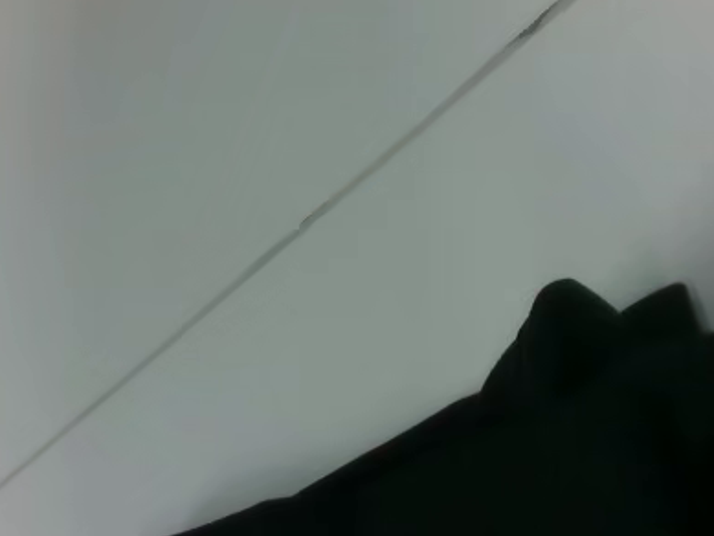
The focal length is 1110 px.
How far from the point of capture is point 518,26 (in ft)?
1.15

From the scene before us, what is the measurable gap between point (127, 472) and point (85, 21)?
0.32m

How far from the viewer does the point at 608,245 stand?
295mm

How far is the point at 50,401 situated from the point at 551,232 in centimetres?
33.7

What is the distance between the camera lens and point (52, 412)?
0.56 m

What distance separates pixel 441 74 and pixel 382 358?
9.7cm

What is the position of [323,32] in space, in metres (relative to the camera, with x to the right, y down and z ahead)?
(-0.013, -0.093, 0.443)

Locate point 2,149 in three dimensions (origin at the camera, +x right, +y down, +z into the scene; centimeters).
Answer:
(-23.5, -7.8, 73.5)

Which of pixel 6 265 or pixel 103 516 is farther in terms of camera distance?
pixel 6 265

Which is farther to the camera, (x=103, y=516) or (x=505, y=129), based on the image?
(x=103, y=516)

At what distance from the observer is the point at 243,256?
44.9cm

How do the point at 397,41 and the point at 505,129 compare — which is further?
the point at 397,41

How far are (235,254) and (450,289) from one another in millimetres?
138

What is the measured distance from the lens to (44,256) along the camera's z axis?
62.5 centimetres

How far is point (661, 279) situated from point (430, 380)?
3.30 inches

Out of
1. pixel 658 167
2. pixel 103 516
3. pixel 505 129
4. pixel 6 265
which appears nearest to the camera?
pixel 658 167

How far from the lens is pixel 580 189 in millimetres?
309

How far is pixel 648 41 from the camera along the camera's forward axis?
30.5 cm

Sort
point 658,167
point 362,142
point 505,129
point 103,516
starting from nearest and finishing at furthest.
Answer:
point 658,167
point 505,129
point 362,142
point 103,516

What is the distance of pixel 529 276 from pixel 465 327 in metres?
0.03

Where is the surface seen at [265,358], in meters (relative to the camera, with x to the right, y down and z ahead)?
(-0.034, 0.034, 0.414)

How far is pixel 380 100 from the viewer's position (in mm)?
399

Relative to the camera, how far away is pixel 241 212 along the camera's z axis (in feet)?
1.50
